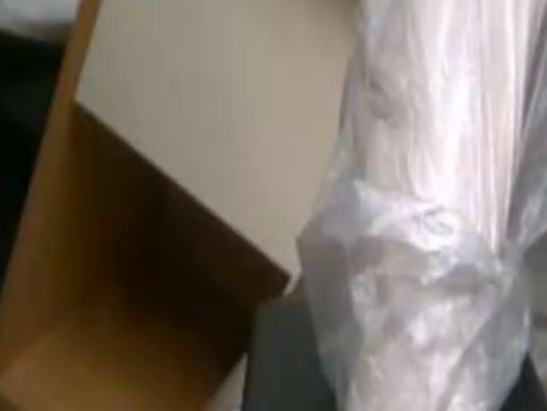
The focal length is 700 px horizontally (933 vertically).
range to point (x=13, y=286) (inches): 21.2
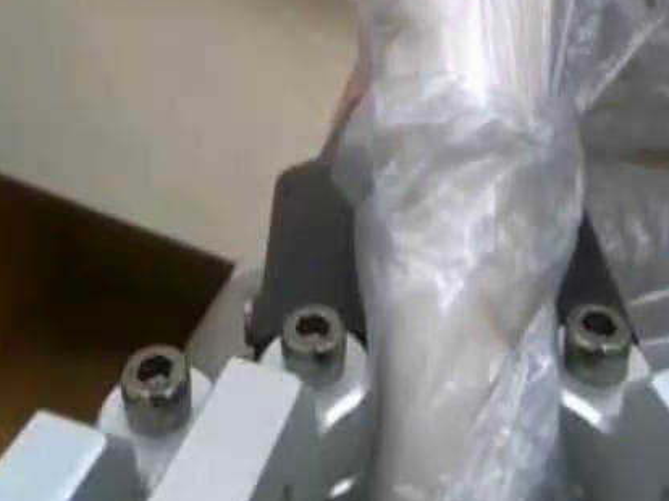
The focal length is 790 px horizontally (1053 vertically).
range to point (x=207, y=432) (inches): 3.3
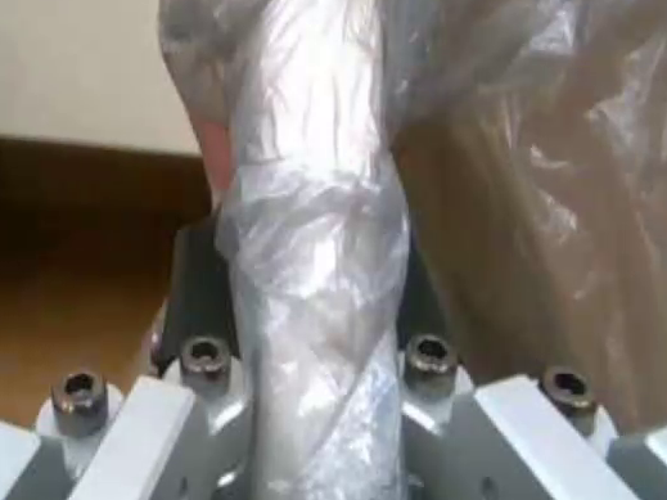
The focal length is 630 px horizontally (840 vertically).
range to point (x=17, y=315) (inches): 23.3
